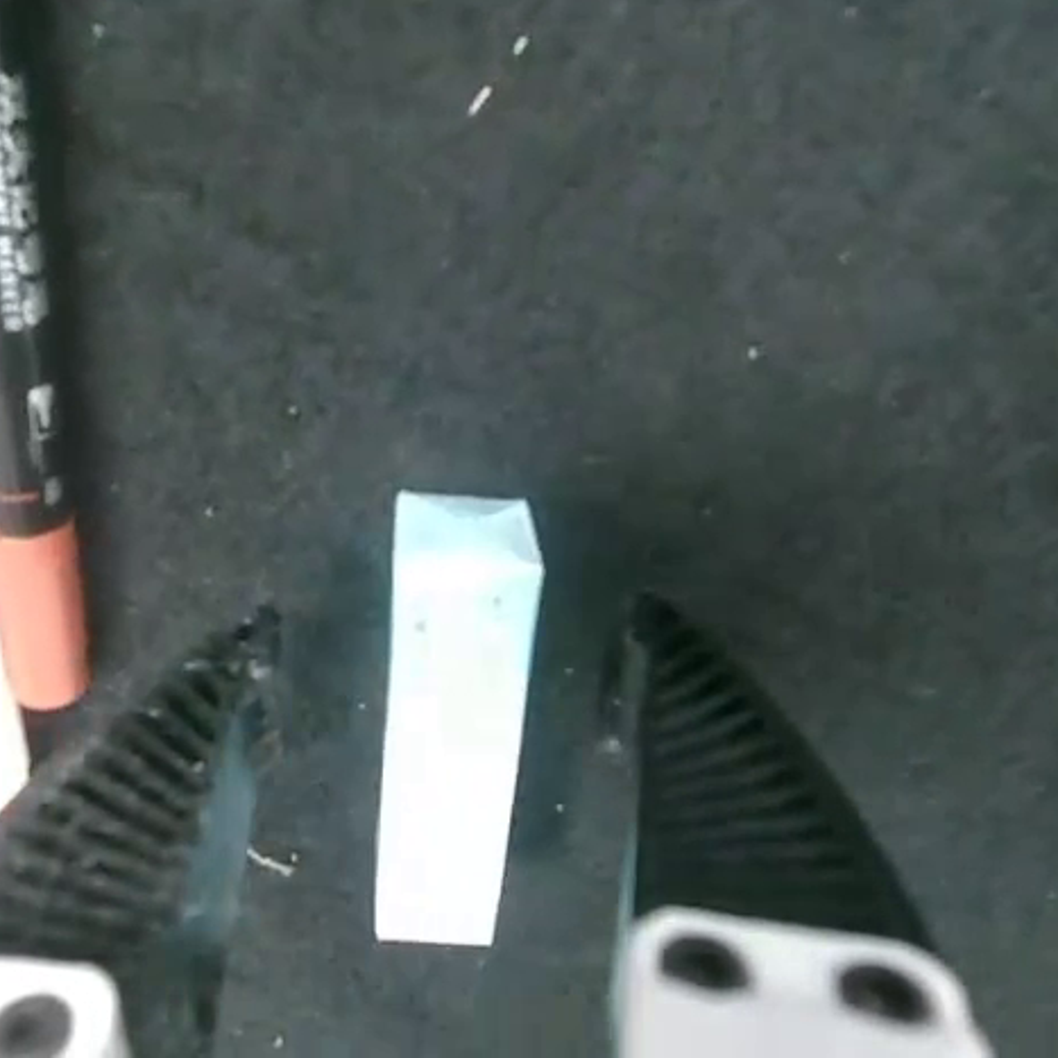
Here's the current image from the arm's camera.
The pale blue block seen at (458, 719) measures 1.6 cm across.
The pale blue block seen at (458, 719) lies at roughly 12.2 cm from the camera.
